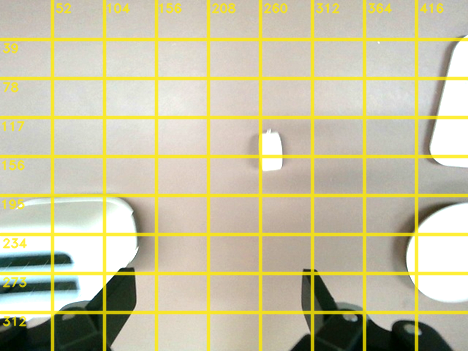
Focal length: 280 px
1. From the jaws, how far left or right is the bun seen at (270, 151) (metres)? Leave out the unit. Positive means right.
0.068
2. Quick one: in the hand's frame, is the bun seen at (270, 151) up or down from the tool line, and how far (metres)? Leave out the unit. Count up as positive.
0.080
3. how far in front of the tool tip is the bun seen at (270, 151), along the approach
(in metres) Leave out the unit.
0.323
